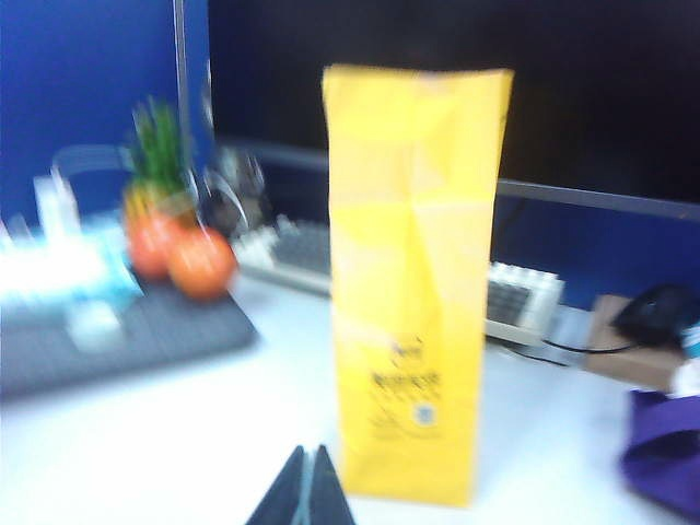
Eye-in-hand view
Could you tell me how far apart the spot at (445,95) and the spot at (649,152) really are?

0.318 meters

Could you tell me how far apart the spot at (115,108) and the spot at (184,407) really are?

0.595 meters

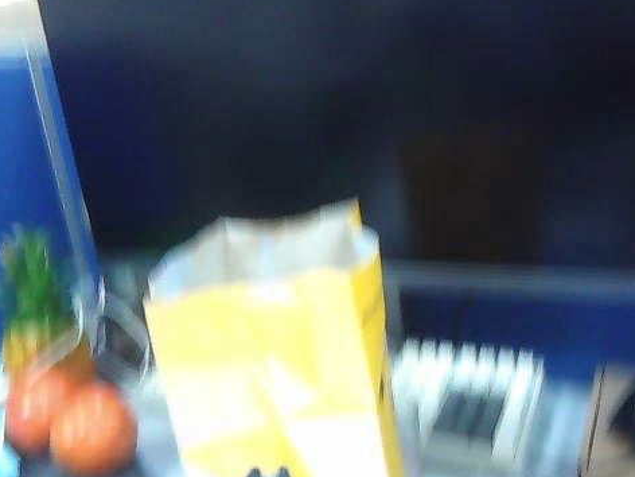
Could you tell me how far apart the spot at (579,23) and the spot at (291,136) really are?

0.259 meters

Could you tell me how far apart the spot at (148,364) and the spot at (589,132) really are?

0.570 meters

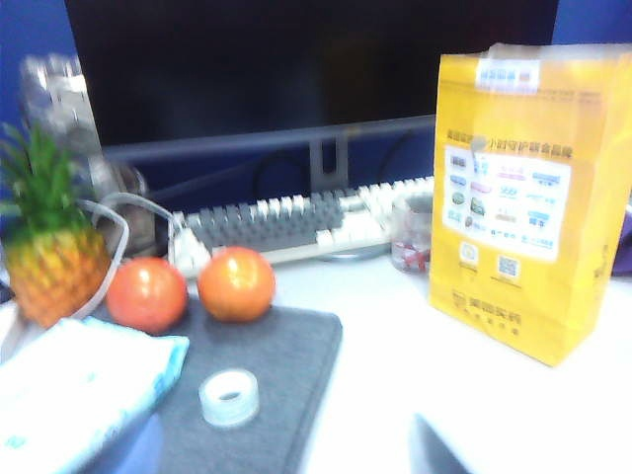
Could you tell me how far apart the spot at (46,228) and the spot at (207,167) really are?

0.256 meters

Could you tell me how far apart the spot at (113,226) and the spot at (520,164) really are?

0.445 meters

